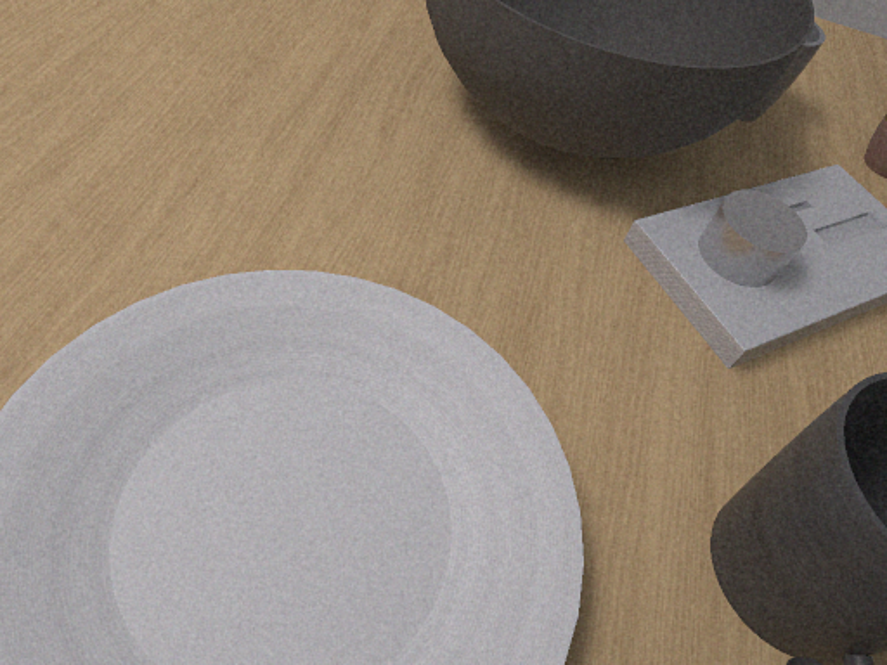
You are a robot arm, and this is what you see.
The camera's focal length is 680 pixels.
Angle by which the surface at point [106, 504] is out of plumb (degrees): 71°
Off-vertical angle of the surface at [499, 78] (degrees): 15°
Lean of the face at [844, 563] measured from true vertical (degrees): 2°
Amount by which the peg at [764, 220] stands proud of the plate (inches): 1.1 inches
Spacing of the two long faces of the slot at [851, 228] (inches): 0.6 inches
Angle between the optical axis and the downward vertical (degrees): 37°
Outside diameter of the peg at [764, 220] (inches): 1.9 inches
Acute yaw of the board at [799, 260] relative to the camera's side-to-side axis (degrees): 27°
